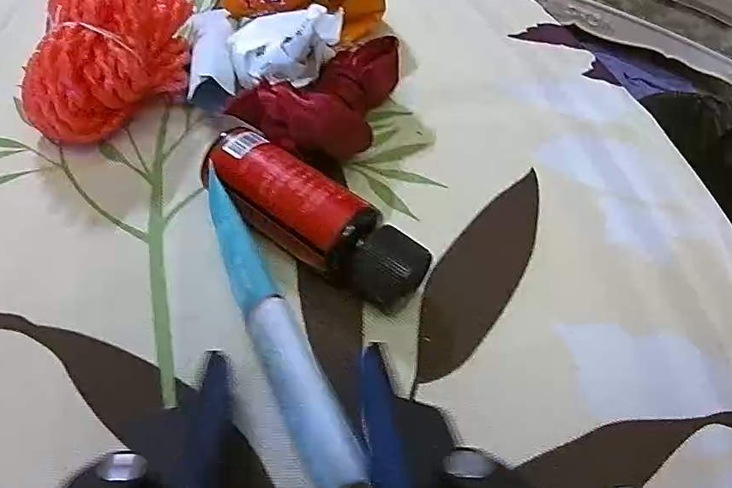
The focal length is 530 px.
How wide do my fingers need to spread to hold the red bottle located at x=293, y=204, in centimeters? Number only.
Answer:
2.3
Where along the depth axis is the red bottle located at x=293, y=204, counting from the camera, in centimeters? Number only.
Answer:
13.8
